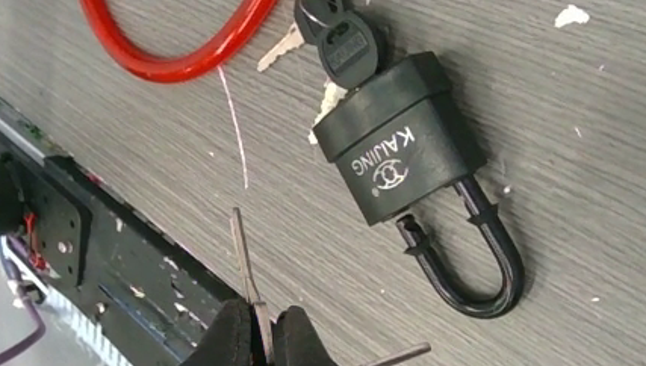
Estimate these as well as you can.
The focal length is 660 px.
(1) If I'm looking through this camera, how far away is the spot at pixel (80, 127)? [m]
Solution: 0.444 metres
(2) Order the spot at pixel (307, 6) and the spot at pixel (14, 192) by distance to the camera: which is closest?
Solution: the spot at pixel (307, 6)
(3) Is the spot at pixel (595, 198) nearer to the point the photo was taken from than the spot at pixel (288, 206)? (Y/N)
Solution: Y
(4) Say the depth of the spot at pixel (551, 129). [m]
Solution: 0.235 metres
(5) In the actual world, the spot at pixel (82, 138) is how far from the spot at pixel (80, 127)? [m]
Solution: 0.008 metres
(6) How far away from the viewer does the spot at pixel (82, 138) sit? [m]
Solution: 0.448 metres
